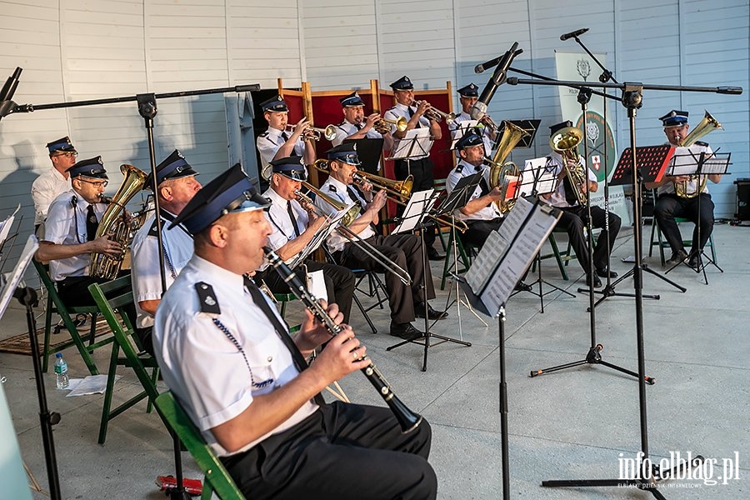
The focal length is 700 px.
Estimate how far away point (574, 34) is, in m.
6.711
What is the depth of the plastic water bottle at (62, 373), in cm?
496.1
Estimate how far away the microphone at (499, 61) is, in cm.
385.4
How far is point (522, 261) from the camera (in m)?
2.574
